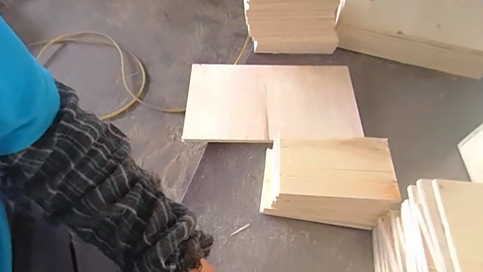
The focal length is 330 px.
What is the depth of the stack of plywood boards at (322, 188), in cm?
55.6
